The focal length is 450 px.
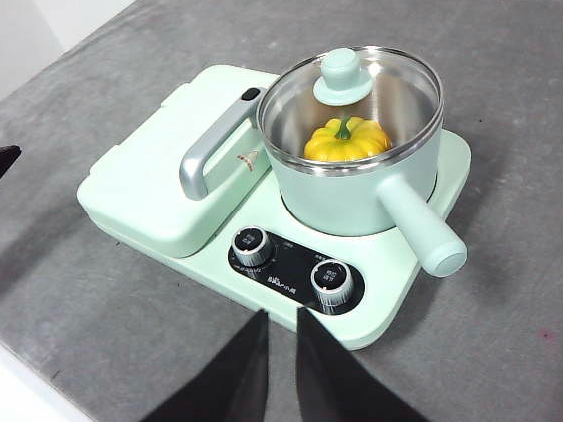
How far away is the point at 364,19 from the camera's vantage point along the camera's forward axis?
0.738 metres

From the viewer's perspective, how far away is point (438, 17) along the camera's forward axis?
0.695 metres

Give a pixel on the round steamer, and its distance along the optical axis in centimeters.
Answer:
[352,194], 35.7 centimeters

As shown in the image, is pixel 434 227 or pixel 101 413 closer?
pixel 434 227

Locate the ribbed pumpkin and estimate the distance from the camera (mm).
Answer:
(347,141), 407 mm

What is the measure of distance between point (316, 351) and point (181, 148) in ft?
1.345

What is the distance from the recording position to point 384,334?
1.295 ft

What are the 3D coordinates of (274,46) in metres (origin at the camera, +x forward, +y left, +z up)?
(0.745, 0.012, 0.271)

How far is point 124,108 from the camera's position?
2.366 feet

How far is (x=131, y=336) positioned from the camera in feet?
1.466

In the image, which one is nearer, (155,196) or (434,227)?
(434,227)

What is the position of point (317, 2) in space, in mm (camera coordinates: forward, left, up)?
(808, -65, 371)

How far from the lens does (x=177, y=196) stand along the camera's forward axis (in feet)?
1.423

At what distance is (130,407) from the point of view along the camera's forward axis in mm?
401

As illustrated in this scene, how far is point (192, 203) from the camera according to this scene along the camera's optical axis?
42.4 cm

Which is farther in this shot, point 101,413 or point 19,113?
point 19,113

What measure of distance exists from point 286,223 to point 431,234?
0.154 meters

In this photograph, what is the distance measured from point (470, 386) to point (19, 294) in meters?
0.476
